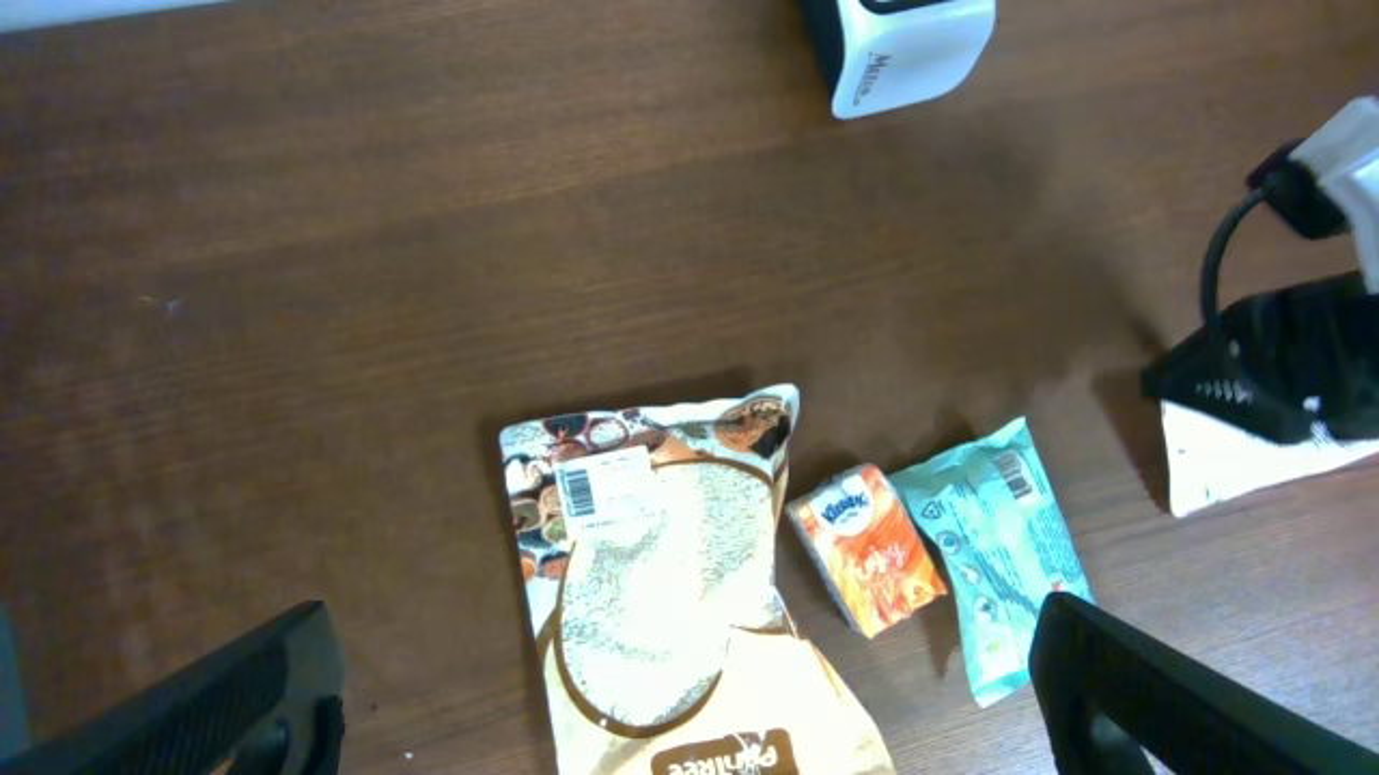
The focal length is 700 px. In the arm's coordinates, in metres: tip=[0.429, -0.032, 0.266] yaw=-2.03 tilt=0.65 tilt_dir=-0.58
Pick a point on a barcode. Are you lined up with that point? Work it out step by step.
Barcode: at (1007, 461)
Where the gripper would land if it went straight down: (639, 555)
Offset right in the picture ~ 0.189 m
Offset up in the picture ~ 0.048 m
Picture right, in the arm's axes = (cos(yaw), sin(yaw)) = (cos(-2.03), sin(-2.03)) = (-0.443, -0.896)
Picture up, in the arm's axes = (-sin(yaw), cos(yaw)) = (0.896, -0.443)
Move = offset right * picture right + offset up * picture up = 0.189 * (-0.443, -0.896) + 0.048 * (0.896, -0.443) = (-0.041, -0.191) m
New position = tip + move = (0.429, -0.032) + (-0.041, -0.191) = (0.388, -0.223) m
Distance to move = sqrt((-0.041)**2 + (-0.191)**2) = 0.195 m
Lined up (within 0.02 m)? 0.195 >= 0.02, so no
